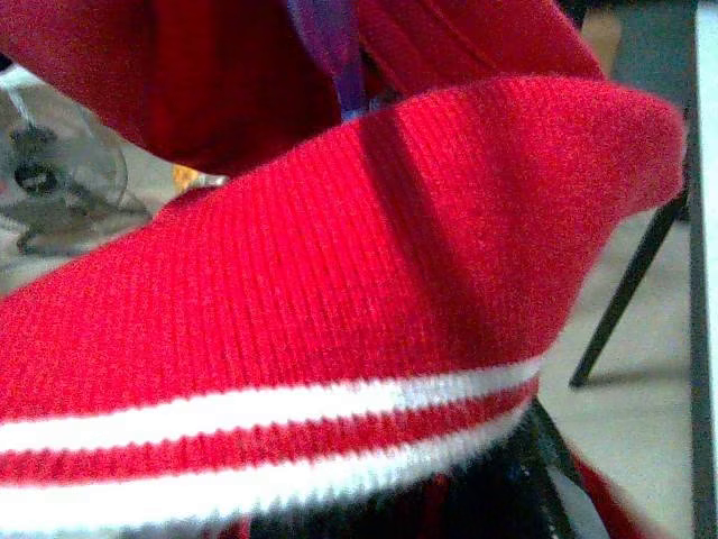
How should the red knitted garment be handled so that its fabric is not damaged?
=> Grip gently, without snagging or stretching.
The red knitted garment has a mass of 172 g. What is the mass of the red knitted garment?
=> The red knitted garment has a mass of 172 g.
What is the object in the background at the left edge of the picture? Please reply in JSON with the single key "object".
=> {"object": "fan"}
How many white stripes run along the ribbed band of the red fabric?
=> There are two white stripes.
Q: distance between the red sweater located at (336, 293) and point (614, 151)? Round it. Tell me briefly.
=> Straight line: 2 in.
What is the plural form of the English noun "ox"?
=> Oxen
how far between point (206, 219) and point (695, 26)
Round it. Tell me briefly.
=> 25 in
